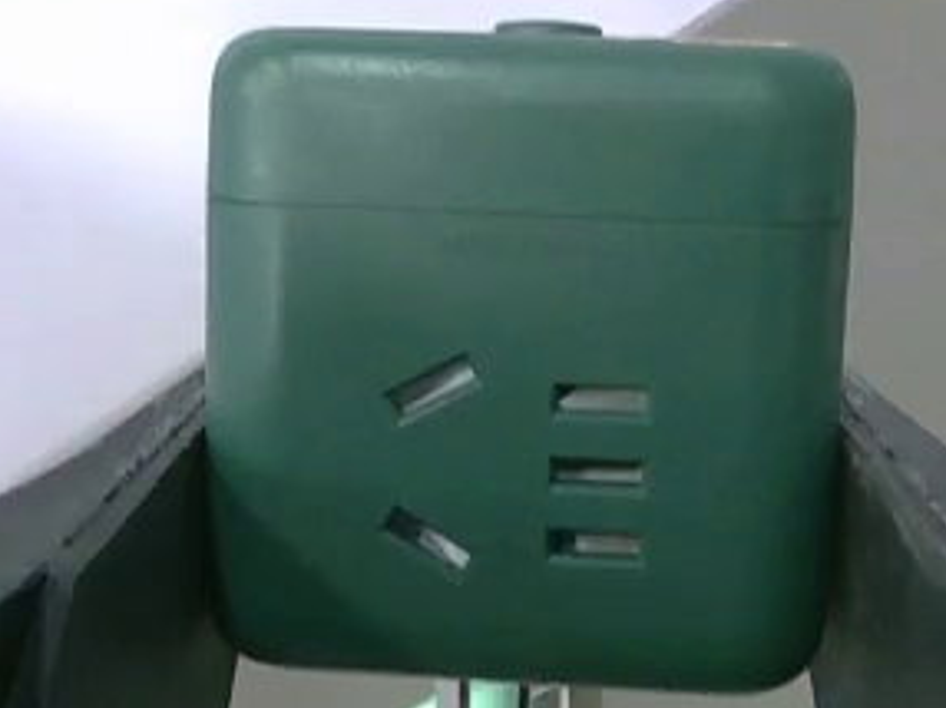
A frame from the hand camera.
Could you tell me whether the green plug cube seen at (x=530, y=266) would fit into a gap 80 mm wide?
Yes
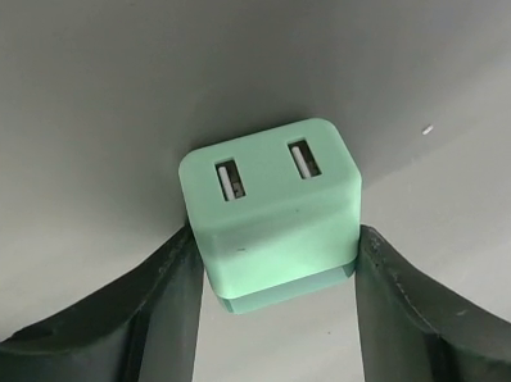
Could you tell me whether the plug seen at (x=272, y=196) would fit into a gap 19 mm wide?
No
